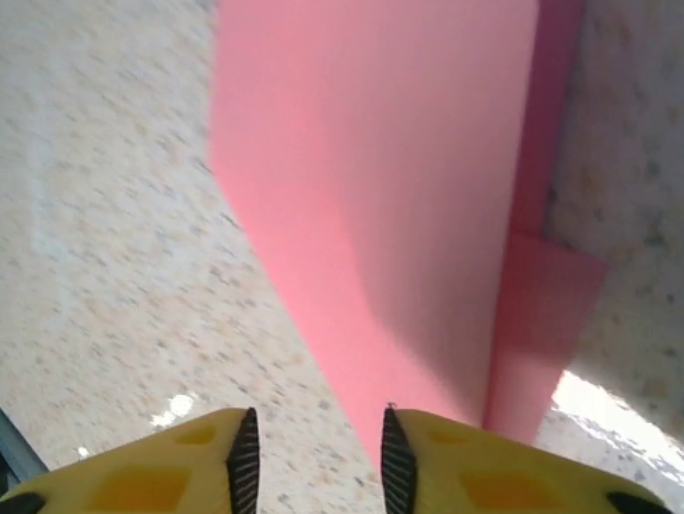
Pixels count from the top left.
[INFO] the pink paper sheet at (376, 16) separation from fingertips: 3.4 inches
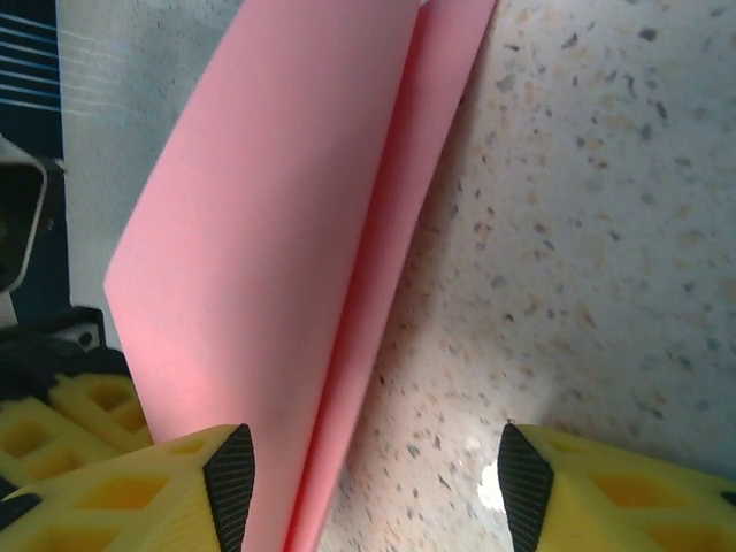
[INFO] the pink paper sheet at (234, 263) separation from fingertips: 1.9 inches
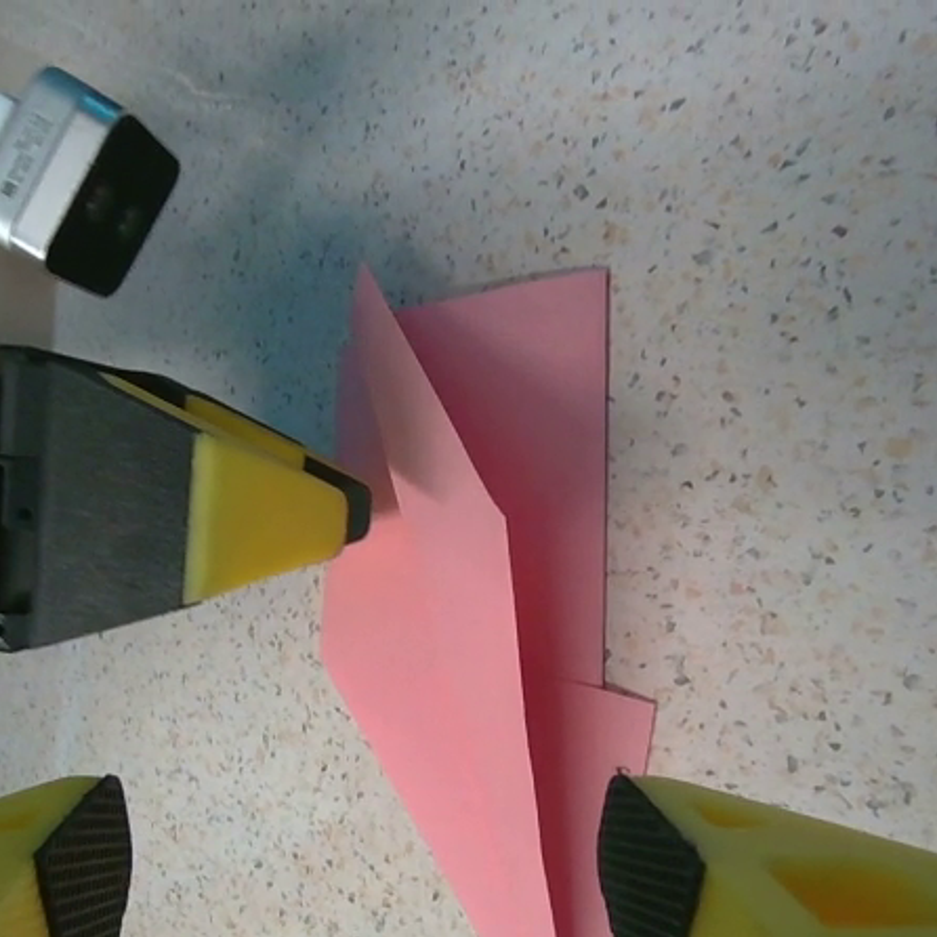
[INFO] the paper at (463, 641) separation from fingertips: 5.0 inches
